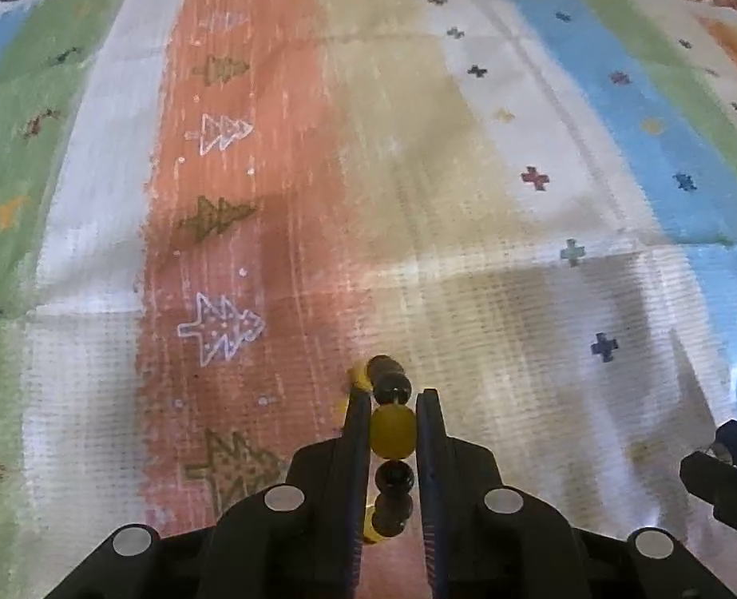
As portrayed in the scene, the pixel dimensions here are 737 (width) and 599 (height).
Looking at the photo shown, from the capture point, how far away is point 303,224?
259mm

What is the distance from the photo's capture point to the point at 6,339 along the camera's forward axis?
20.5cm

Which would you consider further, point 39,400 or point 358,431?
point 39,400

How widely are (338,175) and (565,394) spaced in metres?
0.173

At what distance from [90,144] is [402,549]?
0.296 meters

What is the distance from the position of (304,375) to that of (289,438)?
30 millimetres

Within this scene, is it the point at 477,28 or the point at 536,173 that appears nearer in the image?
the point at 536,173

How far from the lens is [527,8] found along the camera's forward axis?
16.35 inches

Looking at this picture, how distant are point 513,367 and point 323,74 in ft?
0.778

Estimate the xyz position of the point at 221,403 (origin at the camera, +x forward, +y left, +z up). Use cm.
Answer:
(21.0, 6.6, -4.7)

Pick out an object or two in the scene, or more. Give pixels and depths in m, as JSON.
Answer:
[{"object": "striped blanket", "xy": [464, 161], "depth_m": 0.289}]

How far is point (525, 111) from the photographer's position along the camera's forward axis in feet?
1.052

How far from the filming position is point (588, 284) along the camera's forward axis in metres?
0.253

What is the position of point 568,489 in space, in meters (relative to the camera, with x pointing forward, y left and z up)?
(0.202, -0.092, -0.089)

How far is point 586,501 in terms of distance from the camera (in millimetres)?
200

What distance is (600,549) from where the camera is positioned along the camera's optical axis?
6.7 cm

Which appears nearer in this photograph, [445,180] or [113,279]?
[113,279]

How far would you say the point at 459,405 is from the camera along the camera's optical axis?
21.9 centimetres
